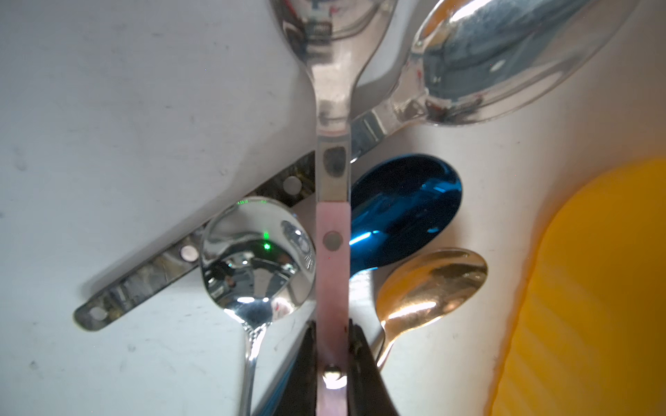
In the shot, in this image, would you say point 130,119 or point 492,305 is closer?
point 130,119

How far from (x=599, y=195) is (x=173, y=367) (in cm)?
19.5

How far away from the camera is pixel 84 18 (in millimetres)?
71

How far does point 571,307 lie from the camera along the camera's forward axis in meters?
0.09

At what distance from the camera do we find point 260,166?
0.09 meters

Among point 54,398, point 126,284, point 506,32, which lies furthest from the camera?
point 54,398

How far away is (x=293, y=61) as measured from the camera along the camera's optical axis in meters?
0.08

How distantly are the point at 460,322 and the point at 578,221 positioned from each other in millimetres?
66

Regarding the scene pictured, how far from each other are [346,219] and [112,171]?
0.09 meters

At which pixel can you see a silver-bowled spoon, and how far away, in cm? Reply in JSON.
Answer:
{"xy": [332, 230], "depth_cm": 7.3}

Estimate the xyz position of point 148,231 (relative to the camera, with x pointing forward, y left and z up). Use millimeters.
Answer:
(93, 73, -10)

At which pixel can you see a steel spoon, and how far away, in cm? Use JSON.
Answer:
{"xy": [487, 64], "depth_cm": 6.8}

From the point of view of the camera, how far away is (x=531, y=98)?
2.95 inches

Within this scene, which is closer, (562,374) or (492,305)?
(562,374)

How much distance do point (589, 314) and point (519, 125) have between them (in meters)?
0.07

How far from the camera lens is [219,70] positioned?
7.9cm

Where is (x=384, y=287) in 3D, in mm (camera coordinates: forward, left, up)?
(98, -22, -33)

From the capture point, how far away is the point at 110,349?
10.7 cm

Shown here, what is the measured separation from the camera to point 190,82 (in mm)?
79
